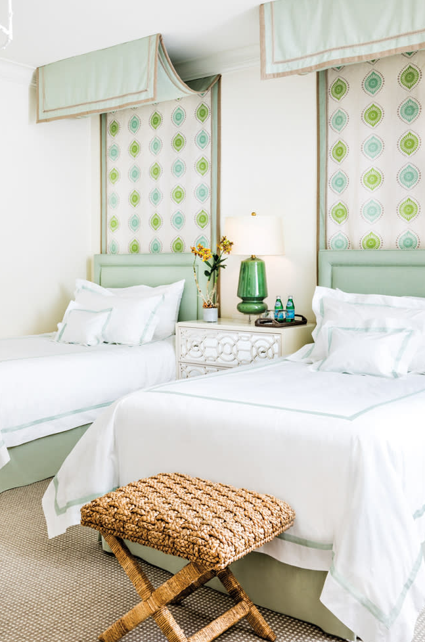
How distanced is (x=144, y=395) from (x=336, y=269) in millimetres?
1818

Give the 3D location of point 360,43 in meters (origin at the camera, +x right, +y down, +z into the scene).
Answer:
(0.74, -1.40, 3.13)

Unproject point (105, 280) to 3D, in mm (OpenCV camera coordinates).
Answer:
(-871, -326, 5044)

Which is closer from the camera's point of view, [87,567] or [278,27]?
[87,567]

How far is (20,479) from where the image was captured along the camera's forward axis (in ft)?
10.8

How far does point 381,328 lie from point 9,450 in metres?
1.97

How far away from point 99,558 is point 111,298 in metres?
2.17

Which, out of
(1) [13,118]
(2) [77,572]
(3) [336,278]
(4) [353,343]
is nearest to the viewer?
(2) [77,572]

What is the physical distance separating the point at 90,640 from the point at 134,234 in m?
3.48

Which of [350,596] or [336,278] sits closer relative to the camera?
[350,596]

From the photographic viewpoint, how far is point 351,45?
315 centimetres

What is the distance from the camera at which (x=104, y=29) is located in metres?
3.80

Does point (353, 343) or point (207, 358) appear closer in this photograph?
point (353, 343)

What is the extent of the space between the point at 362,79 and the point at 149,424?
101 inches

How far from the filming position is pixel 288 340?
3604mm

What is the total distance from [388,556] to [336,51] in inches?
99.1

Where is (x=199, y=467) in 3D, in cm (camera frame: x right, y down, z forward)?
(-5, 51, 216)

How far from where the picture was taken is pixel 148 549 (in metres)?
2.40

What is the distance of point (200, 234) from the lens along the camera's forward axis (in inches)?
179

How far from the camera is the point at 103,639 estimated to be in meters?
1.91

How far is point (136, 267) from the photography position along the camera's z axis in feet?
15.9

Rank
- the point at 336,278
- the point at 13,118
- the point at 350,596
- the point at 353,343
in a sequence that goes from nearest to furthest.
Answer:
the point at 350,596 < the point at 353,343 < the point at 336,278 < the point at 13,118

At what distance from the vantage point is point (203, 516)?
5.70 ft
